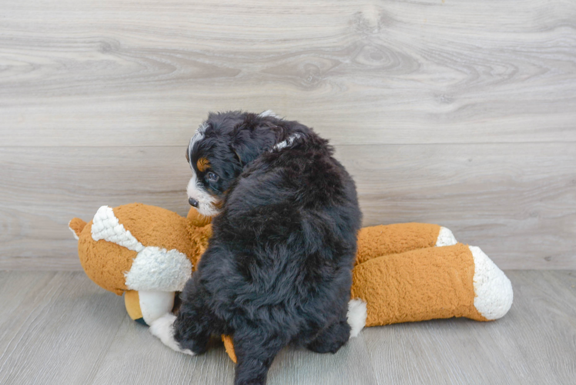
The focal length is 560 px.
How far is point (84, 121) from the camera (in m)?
0.913
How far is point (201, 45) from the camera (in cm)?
88.6
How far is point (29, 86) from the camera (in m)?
0.899
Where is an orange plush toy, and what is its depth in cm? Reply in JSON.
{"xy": [375, 291], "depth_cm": 81.1}
